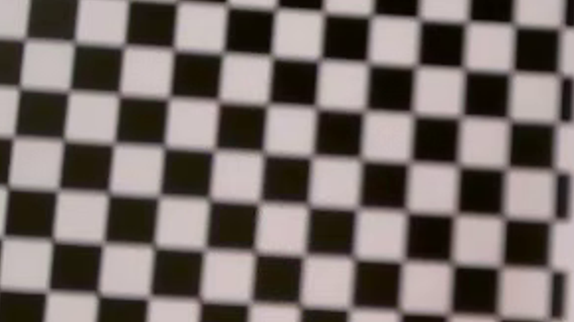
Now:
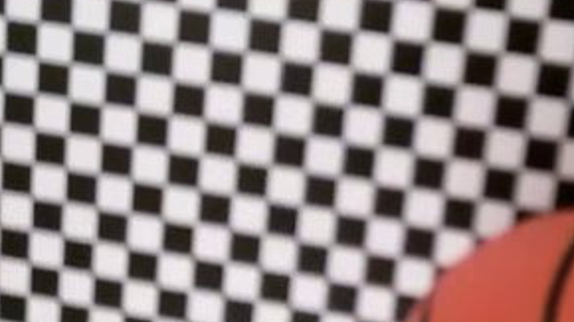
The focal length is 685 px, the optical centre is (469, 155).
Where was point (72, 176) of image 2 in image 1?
out of view
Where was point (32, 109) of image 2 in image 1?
out of view
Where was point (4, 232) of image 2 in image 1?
out of view
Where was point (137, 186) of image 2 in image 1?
out of view
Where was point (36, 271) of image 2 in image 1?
out of view
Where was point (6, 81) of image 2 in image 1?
out of view
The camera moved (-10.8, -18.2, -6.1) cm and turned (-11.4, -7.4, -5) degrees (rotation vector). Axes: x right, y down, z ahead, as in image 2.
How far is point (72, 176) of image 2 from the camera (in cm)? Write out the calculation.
Match in image 1: out of view, so can't triangulate
Estimated depth: about 14.2 cm
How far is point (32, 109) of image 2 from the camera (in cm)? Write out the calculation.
Match in image 1: out of view, so can't triangulate
Estimated depth: about 14.0 cm
